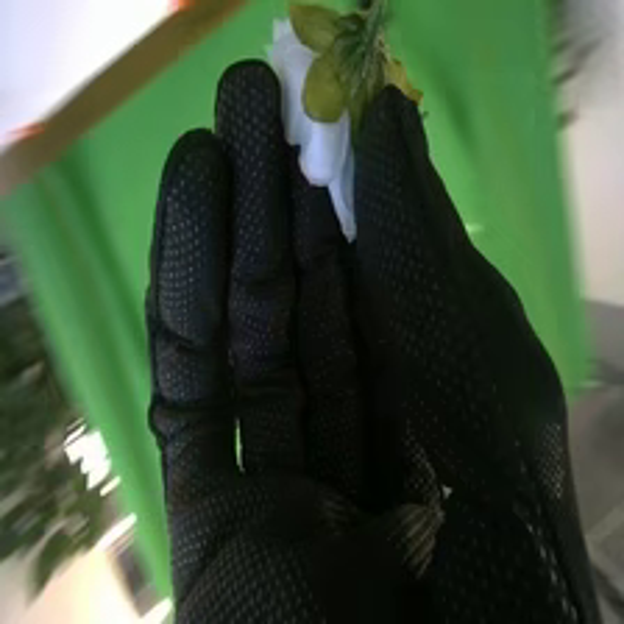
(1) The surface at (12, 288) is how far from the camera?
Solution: around 2265 mm
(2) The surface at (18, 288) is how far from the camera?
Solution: around 2283 mm
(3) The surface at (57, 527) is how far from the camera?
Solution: around 2338 mm
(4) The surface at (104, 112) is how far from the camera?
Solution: around 341 mm
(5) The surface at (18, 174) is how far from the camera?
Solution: around 325 mm
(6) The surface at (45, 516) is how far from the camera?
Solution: around 2307 mm
